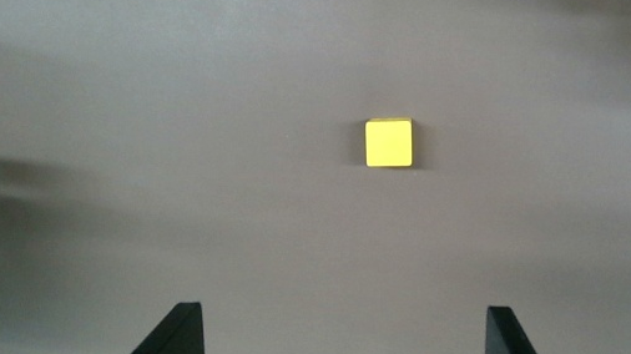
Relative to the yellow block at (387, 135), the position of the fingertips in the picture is lower.
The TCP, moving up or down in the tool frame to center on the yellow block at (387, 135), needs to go 2.5 cm up.
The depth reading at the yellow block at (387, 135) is 53.1 cm.
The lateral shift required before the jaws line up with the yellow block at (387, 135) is 2.1 cm right.
